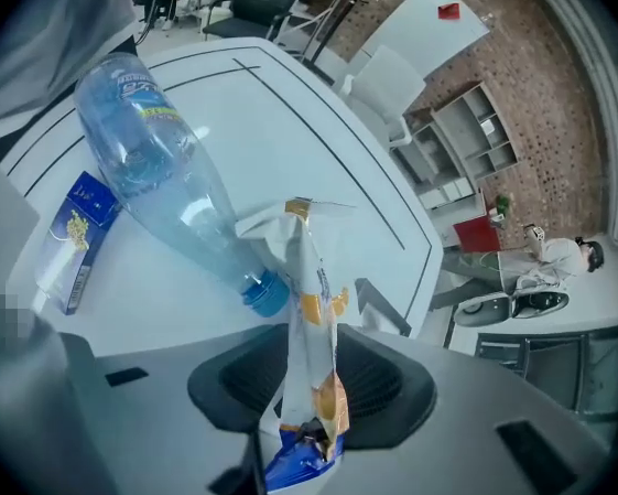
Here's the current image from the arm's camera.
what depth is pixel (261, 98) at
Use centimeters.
16.5 centimeters.

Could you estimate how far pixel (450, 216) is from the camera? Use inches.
About 60.9 inches.

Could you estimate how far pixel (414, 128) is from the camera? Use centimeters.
139.5 centimeters or so.

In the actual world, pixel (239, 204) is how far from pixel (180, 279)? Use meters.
0.077 meters

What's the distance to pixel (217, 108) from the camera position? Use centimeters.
It's 13.8 centimeters away.

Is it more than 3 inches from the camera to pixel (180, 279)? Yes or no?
yes

